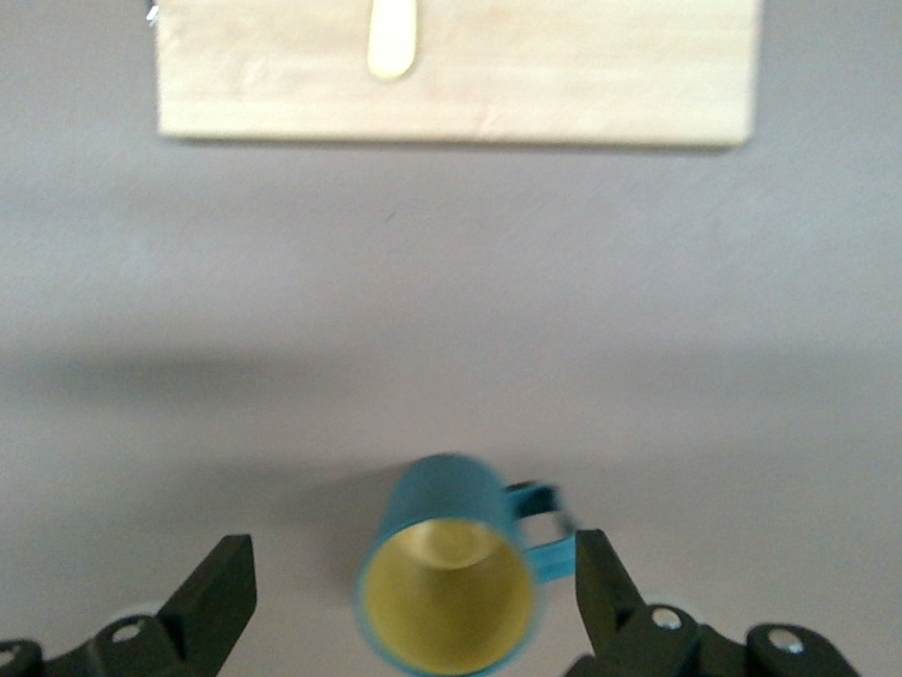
(1) Quick one: fingertip distance to the teal cup at pixel (453, 577)?
Solution: ~17.9 cm
(2) What vertical correction in the tool frame aligns the tool tip with the cutting board at pixel (509, 71)?
Solution: up 19.1 cm
(3) Lateral offset, tool tip to the cutting board at pixel (509, 71)?
Solution: right 4.3 cm
(4) How far past the fingertips, in the pointing direction, is the cutting board at pixel (509, 71)?
Solution: ~15.7 cm
